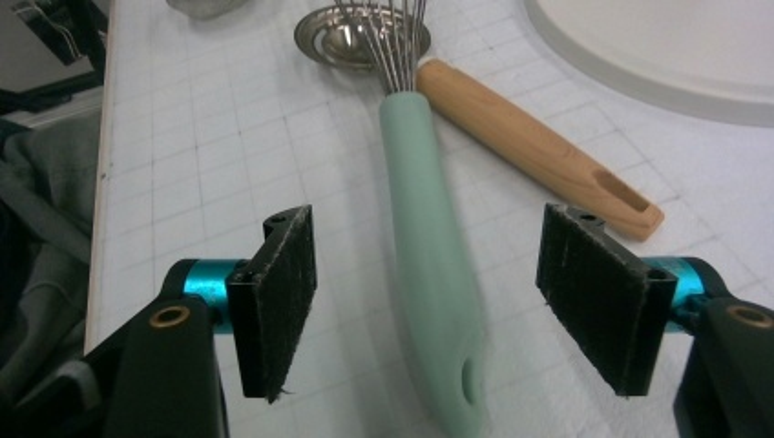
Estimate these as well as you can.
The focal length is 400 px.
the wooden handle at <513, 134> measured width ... 19 millimeters
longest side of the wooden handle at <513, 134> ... 116 millimeters
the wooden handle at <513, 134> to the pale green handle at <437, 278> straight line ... 72 millimeters
